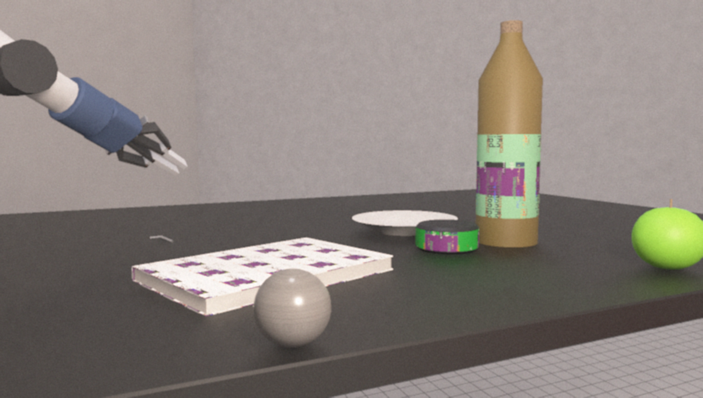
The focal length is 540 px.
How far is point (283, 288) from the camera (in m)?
0.372
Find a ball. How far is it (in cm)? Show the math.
Location: (292, 308)
Edges: (291, 268), (291, 347)
Size in pixels = 347 − 268 = 79 px
Physical size ≈ 5.4 cm
Depth = focal length × physical size / size in pixels = 540 × 5.4 / 79 = 36.9 cm
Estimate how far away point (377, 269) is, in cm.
60.8
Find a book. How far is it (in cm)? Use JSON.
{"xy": [249, 268], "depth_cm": 56.6}
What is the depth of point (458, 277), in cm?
58.6
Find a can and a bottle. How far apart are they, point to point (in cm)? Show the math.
Can: at (448, 236), depth ≈ 69.4 cm
Bottle: at (509, 143), depth ≈ 73.1 cm
Offset across the image ≈ 15.3 cm
Depth offset = 73.1 − 69.4 = 3.7 cm
Straight-line distance = √(offset across the image² + depth offset²) = √(15.3² + 3.7²) = 15.7 cm
